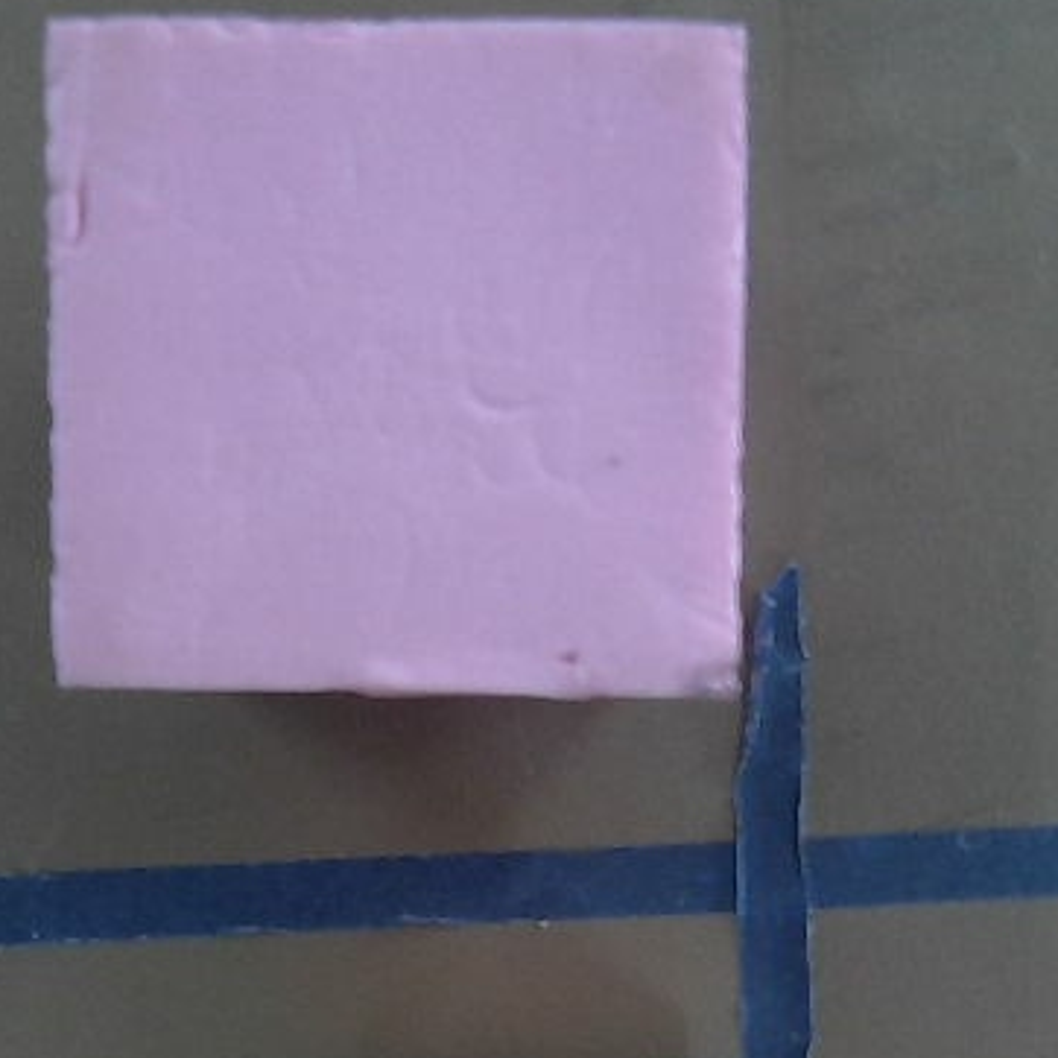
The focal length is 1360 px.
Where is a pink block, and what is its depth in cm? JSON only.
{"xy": [396, 381], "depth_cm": 11.9}
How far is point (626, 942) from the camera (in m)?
0.181
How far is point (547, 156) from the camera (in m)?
0.118
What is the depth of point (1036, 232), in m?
0.178
